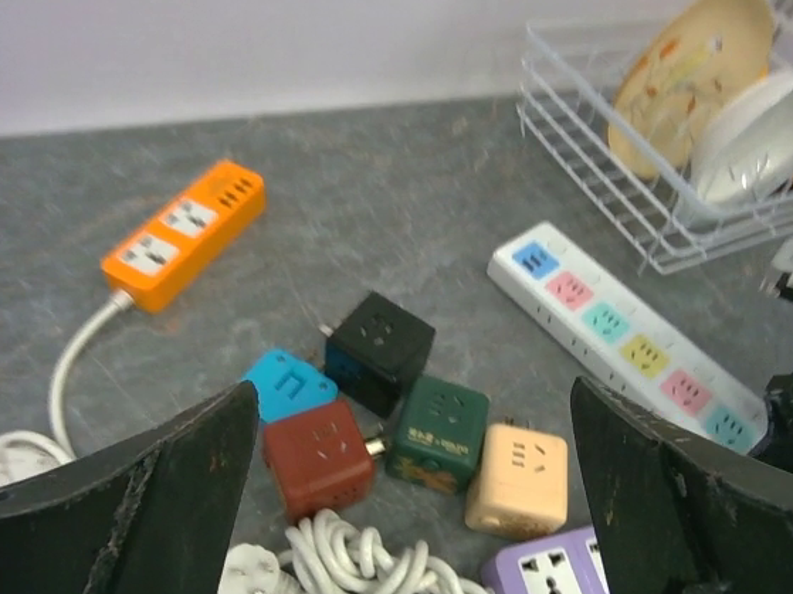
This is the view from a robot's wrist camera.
<question>To centre the tan cube plug in the shot, which way should the camera pan, left or right?</question>
<answer>right</answer>
<question>If a hook dragged the tan cube plug horizontally until it lined up with the picture's centre, would it move right or left?</question>
<answer>left</answer>
<question>To give the white power strip seen at 589,312 more sideways clearance from the dark green cube adapter, which way should the white power strip seen at 589,312 be slid in the image, right or left?</question>
<answer>right</answer>
<question>Plotting raw top-origin pixel (x, y) centers on a standard y-up chart, which point sits nearer the chart's bottom, the purple power strip seen at 548,581 or the dark green cube adapter?</question>
<answer>the dark green cube adapter</answer>
<question>With the camera looking straight north, which compass direction, west or east, leads from the dark green cube adapter toward the white power strip seen at 589,312?</question>
<answer>east</answer>
